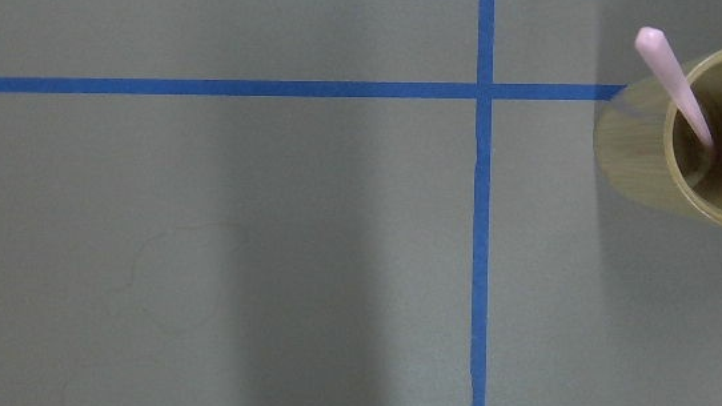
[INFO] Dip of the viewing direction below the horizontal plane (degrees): 81
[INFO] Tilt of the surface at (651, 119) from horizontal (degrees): 90
